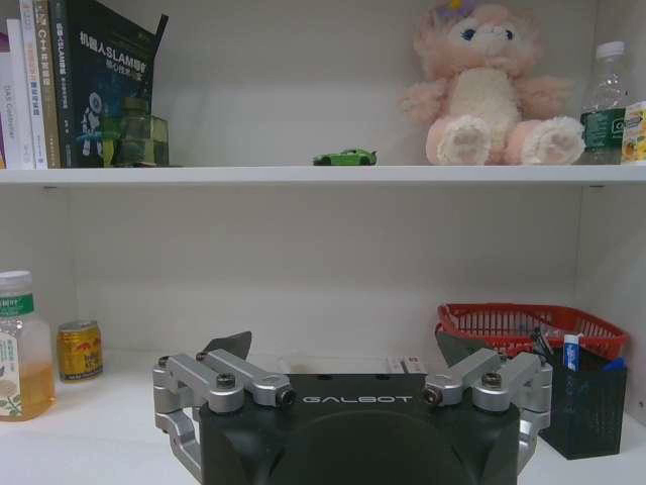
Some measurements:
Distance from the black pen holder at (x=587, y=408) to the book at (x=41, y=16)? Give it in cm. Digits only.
87.2

